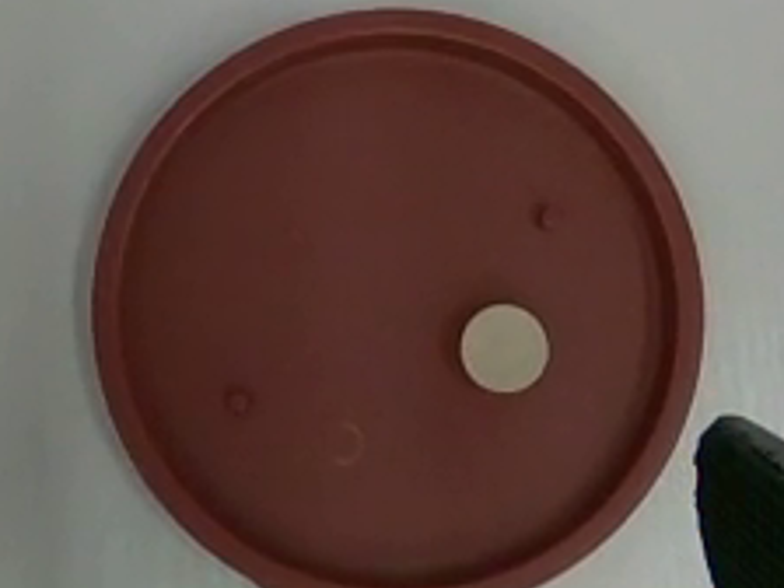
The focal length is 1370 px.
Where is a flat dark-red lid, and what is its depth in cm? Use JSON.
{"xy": [334, 243], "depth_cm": 33.0}
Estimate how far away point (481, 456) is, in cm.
32.4
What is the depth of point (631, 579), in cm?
32.8
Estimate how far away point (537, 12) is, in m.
0.343
